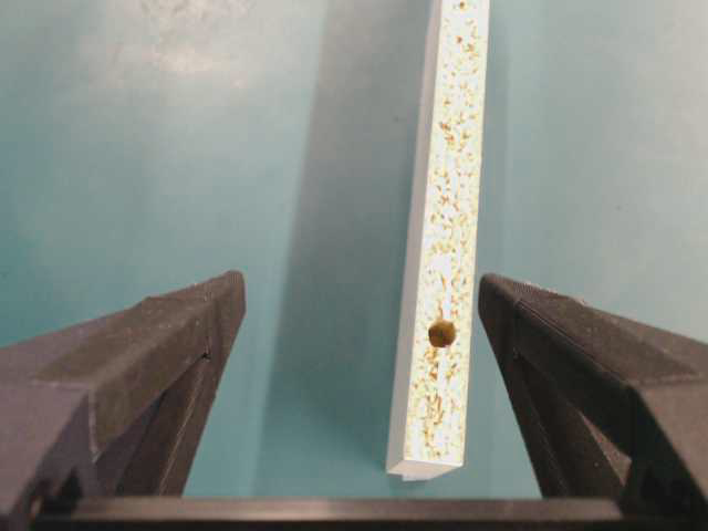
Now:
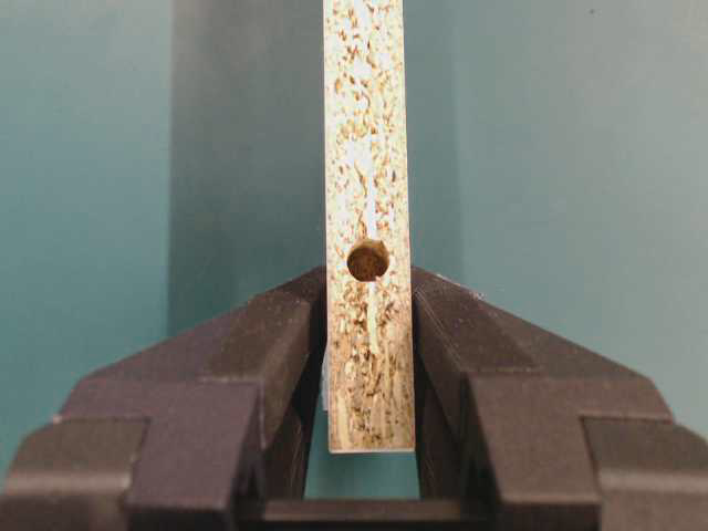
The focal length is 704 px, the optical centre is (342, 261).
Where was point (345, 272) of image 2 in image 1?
[426, 339]
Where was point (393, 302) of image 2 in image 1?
[456, 363]
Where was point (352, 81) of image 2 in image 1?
[442, 217]
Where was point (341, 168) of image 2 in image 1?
[430, 271]
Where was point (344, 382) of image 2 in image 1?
[418, 412]
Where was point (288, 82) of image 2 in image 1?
[378, 216]
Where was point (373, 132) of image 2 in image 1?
[453, 251]
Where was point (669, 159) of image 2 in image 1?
[648, 306]
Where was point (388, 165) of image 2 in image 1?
[461, 273]
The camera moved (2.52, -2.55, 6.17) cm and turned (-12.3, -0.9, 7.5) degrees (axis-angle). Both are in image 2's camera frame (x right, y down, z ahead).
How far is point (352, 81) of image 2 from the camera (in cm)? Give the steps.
Same point in image 1: (442, 217)
Lens distortion: small
Corrected for the turn = (442, 217) rotated by (12.3, 0.9, -7.5) degrees = (440, 47)
Parallax in x = 440 - 352 = 88 px
Pixels from centre = 440 - 342 = 98 px
Depth = (focal length * move right - pixels from centre * move ahead) / parallax = (704 * 2.52 - 98 * 6.17) / 88 = (1774.08 - 604.66) / 88 = 1169.42 / 88 = 13.3 cm
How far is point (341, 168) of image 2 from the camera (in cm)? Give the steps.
Same point in image 1: (430, 271)
Lens distortion: small
Corrected for the turn = (430, 271) rotated by (12.3, 0.9, -7.5) degrees = (434, 105)
Parallax in x = 434 - 341 = 93 px
Pixels from centre = 434 - 342 = 92 px
Depth = (focal length * move right - pixels from centre * move ahead) / parallax = (704 * 2.52 - 92 * 6.17) / 93 = (1774.08 - 567.64) / 93 = 1206.44 / 93 = 13.0 cm
